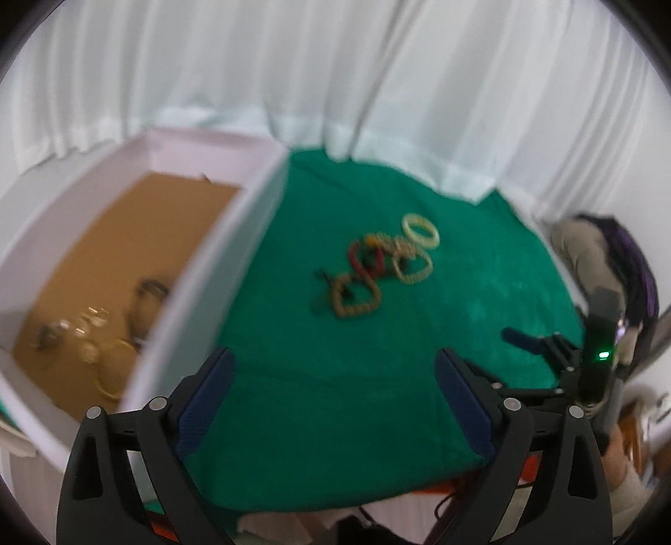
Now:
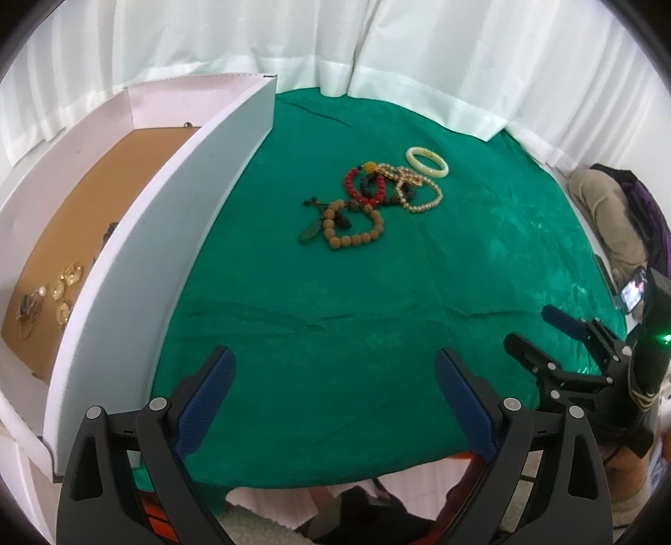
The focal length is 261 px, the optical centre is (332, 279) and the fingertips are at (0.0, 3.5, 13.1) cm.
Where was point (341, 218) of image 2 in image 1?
[345, 290]
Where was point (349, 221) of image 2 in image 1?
[352, 293]
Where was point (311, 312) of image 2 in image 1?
[322, 371]
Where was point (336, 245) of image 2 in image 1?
[342, 315]
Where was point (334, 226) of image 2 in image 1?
[340, 298]
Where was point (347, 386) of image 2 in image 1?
[351, 429]
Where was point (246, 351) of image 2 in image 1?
[268, 400]
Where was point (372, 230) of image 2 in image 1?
[372, 301]
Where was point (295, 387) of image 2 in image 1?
[309, 430]
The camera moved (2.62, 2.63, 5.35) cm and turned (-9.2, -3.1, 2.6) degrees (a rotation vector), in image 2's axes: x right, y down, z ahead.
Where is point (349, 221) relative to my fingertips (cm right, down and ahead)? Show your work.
In image 1: (352, 293)
Lens distortion: small
Corrected for the turn = (352, 293) rotated by (9.2, 3.1, -2.6) degrees = (366, 250)
Disparity in y = 250 - 221 = 29 px
Pixels from centre = 250 - 279 = -29 px
Depth = (focal length * move down - pixels from centre * move ahead) / disparity = (261 * 2.63 - (-29) * 5.35) / 29 = (686.43 - (-155.15)) / 29 = 841.58 / 29 = 29.0 cm
Right of the camera ≈ 1.9 cm
Down from the camera ≈ -6.6 cm
From the fingertips = (right, down, depth) - fingertips = (1.9, -6.6, 29.0) - (0.0, 3.5, 13.1) = (1.9, -10.1, 15.9) cm
Is that point where the fingertips would close? no
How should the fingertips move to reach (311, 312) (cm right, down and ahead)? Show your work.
In image 1: (322, 371)
Lens distortion: small
Corrected for the turn = (322, 371) rotated by (9.2, 3.1, -2.6) degrees = (339, 326)
Disparity in x = 339 - 311 = 28 px
Pixels from centre = 339 - 332 = 7 px
Depth = (focal length * move right - pixels from centre * move ahead) / disparity = (261 * 2.62 - 7 * 5.35) / 28 = (683.82 - 37.45) / 28 = 646.37 / 28 = 23.1 cm
Right of the camera = (x - centre x) * depth / focal length = (311 - 332) * 23.1 / 261 = -1.9 cm
Down from the camera = (y - centre y) * depth / focal length = (312 - 279) * 23.1 / 261 = 2.9 cm
From the fingertips = (right, down, depth) - fingertips = (-1.9, 2.9, 23.1) - (0.0, 3.5, 13.1) = (-1.9, -0.6, 10.0) cm
Is that point where the fingertips would close? no
